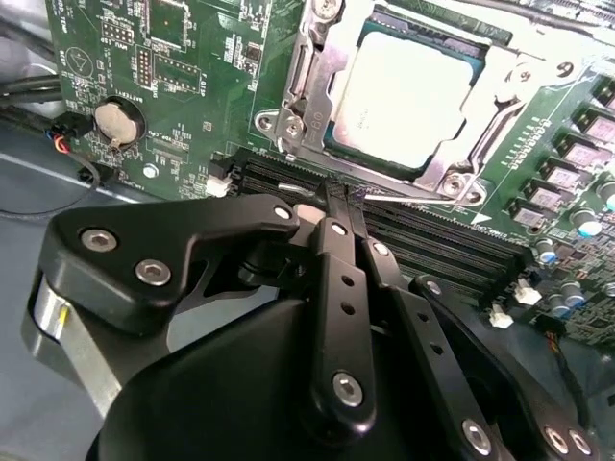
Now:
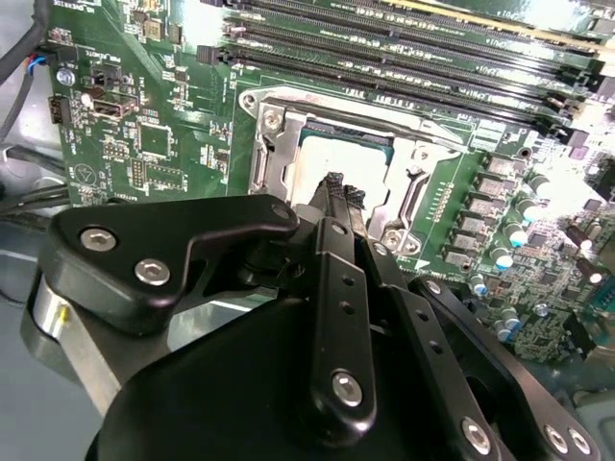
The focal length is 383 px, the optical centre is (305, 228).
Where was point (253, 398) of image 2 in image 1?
on the gripper
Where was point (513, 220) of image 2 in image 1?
[613, 178]
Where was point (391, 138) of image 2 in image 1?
[484, 48]
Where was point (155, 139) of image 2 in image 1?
[167, 21]
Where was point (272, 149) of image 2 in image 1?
[320, 48]
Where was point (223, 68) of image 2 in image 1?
out of view
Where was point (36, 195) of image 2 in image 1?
[23, 85]
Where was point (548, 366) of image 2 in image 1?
[596, 350]
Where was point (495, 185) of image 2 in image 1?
[611, 128]
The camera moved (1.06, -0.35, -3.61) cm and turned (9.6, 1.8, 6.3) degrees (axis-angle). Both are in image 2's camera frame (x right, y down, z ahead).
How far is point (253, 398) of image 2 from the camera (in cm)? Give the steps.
Same point in image 1: it moves with the camera, so can't triangulate
Depth ≈ 6.2 cm
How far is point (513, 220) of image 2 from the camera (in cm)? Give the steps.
Same point in image 1: (613, 178)
Lens distortion: small
With the camera's turn undone = (613, 178) rotated by (-9.6, -1.8, -6.3) degrees = (586, 211)
Shift in x = 586 − 513 = 73 px
Pixels from centre = 586 − 305 = 281 px
Depth = (focal length × move right − pixels from centre × move ahead) ÷ shift = (383 × 1.06 − 281 × (-3.61)) ÷ 73 = (405.98 − (-1014.41)) ÷ 73 = 1420.39 ÷ 73 = 19.5 cm
